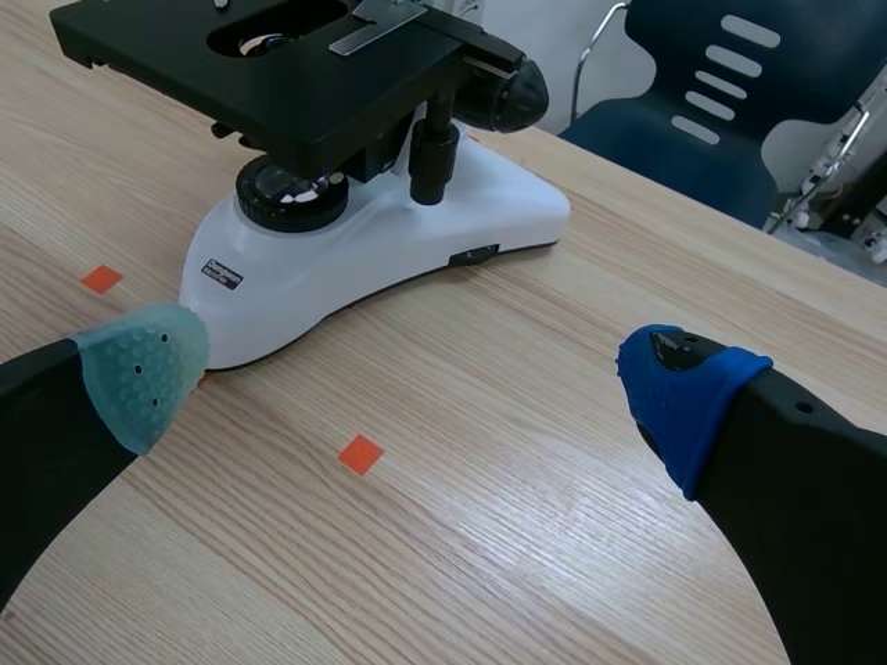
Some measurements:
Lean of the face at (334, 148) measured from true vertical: 9 deg
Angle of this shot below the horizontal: 53 deg
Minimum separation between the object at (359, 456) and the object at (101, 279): 19.3 centimeters
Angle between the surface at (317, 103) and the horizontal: 1 deg
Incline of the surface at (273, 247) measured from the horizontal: 34 deg
